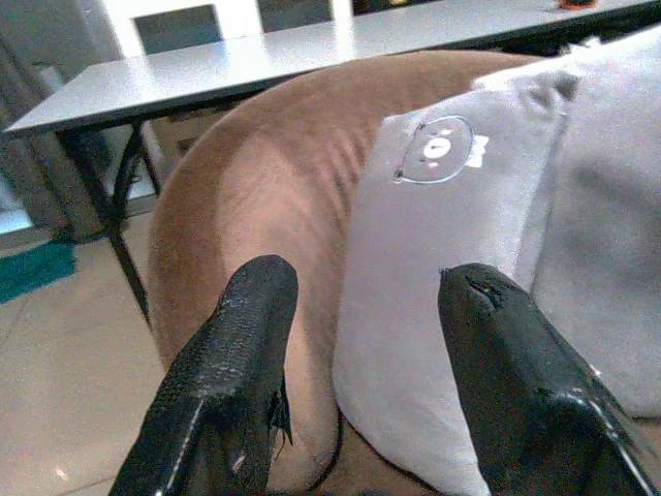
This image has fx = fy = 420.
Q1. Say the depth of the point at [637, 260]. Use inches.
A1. 15.3 inches

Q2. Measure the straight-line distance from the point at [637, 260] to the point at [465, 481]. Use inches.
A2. 10.1 inches

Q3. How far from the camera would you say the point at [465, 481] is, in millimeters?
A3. 391 millimeters

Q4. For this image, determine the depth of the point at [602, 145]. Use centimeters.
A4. 38.7 centimeters

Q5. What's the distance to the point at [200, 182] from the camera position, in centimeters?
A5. 50.8 centimeters

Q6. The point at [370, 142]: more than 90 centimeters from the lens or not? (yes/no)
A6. no

